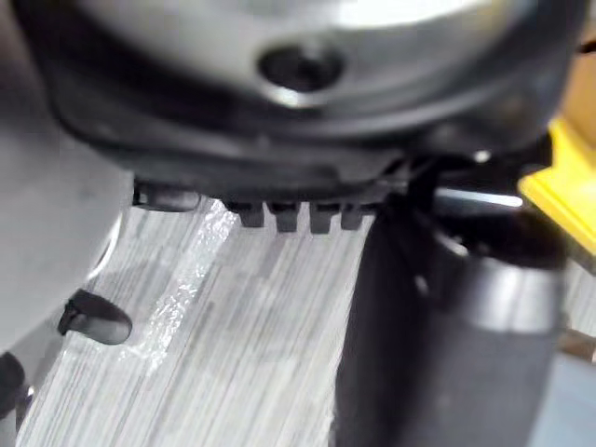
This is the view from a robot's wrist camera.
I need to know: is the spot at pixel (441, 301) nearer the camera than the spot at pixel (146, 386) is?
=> yes
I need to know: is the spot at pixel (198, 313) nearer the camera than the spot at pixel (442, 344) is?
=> no
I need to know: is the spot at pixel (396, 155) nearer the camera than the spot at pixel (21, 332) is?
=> yes
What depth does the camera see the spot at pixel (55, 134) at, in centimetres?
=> approx. 7.8 centimetres
